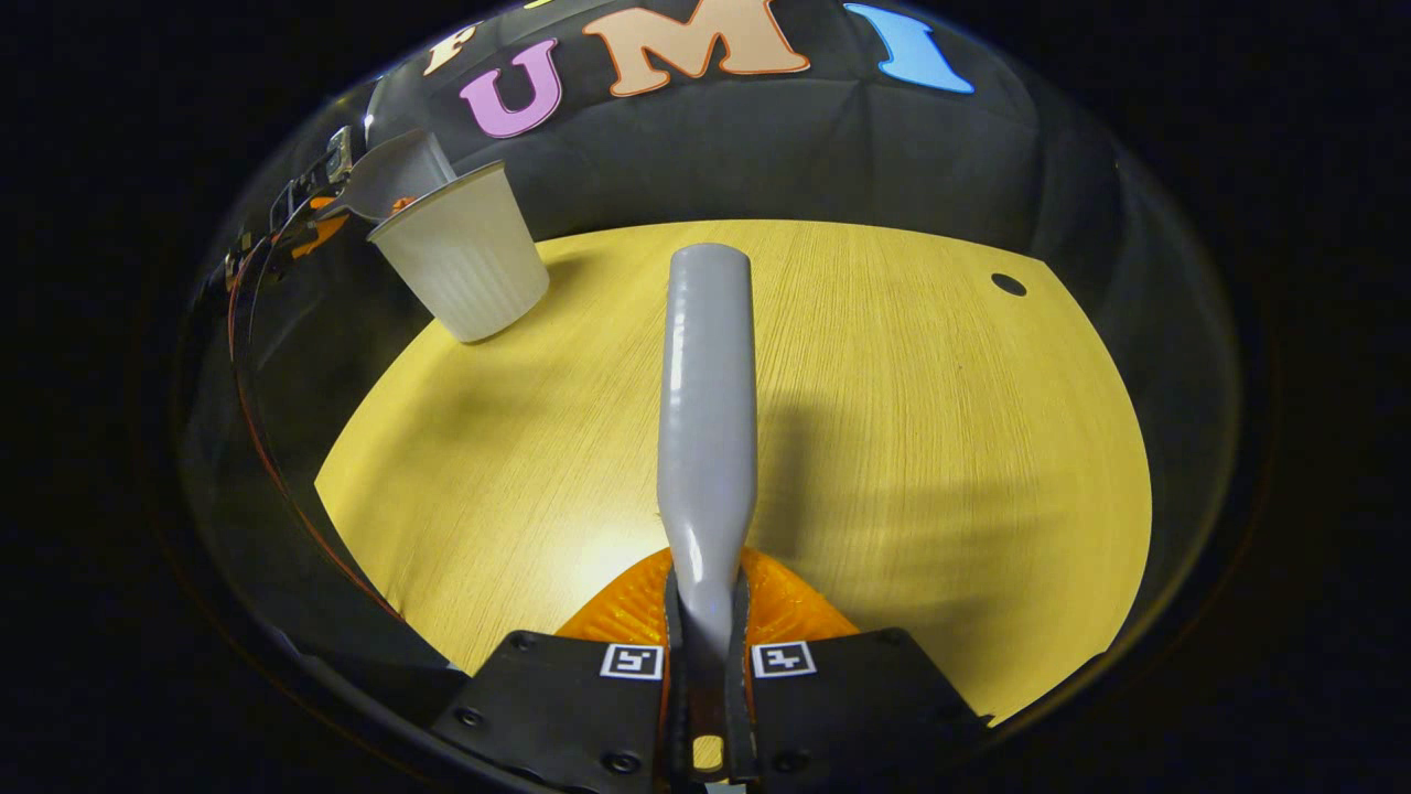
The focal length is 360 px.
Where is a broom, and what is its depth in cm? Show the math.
Pixel: (708, 397)
Opposite edges: (658, 454), (756, 454)
Size in pixels = 756 - 658 = 98 px
Physical size ≈ 3.1 cm
Distance = focal length * physical size / size in pixels = 360 * 3.1 / 98 = 11.4 cm
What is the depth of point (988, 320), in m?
0.215
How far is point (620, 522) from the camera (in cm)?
18.8
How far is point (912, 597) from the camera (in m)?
0.133
